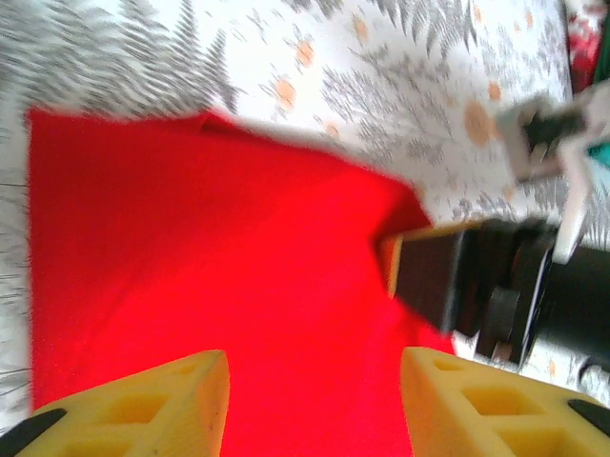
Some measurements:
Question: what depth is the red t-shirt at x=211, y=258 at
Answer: roughly 0.190 m

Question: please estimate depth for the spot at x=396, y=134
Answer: roughly 0.291 m

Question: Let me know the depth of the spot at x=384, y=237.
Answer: roughly 0.247 m

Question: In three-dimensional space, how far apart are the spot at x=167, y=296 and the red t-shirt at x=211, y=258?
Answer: roughly 0.028 m

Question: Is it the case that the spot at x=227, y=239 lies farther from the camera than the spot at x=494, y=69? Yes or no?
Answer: no

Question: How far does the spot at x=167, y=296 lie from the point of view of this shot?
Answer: roughly 0.175 m

